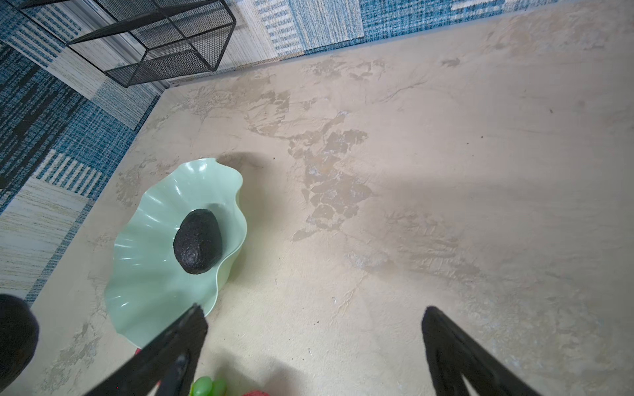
If a spotlight crossed the photo starting at the left edge, would it light the fruit bowl at x=153, y=290 before or after lighting the centre?
Before
If the robot shifts sideways to the camera's left, does it go away from or toward the avocado?
Toward
Suppose the lens faces south horizontally: is the fruit bowl at x=153, y=290 more to the east or west of the image centre?
East
